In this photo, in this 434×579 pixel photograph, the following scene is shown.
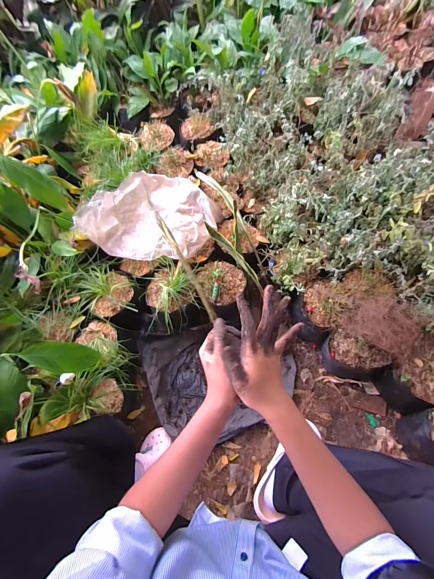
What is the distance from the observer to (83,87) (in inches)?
40.53

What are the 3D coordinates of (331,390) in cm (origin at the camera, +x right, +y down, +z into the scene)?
(34.3, 30.4, 80.7)

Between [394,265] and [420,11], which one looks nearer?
[394,265]

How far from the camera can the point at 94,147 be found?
1.015 m

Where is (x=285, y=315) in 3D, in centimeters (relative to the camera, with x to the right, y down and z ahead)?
(21.9, 8.3, 86.2)

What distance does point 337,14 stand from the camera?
132.4 cm

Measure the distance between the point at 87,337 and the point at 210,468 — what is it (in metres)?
0.498

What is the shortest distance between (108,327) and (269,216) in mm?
583

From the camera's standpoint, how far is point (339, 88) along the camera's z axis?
946 mm

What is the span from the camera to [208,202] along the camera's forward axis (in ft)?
2.798

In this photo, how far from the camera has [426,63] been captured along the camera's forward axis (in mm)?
1287

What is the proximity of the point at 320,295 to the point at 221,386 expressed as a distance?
1.601ft

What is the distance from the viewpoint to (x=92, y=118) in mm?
1074

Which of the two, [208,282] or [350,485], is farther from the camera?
[208,282]

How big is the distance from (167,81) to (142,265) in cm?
83.3

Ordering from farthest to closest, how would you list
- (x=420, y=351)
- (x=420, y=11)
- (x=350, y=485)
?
(x=420, y=11) > (x=420, y=351) > (x=350, y=485)

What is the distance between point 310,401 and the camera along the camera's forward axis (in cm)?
79.8

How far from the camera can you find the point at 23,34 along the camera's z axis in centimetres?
111.3

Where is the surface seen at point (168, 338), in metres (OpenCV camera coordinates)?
(-0.163, 0.166, 0.909)

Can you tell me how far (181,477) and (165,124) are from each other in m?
1.190

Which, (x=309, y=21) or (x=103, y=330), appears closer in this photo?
(x=103, y=330)

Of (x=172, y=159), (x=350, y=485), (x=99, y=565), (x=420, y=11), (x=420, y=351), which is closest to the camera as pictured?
(x=99, y=565)

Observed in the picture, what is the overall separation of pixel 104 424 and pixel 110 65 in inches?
53.89
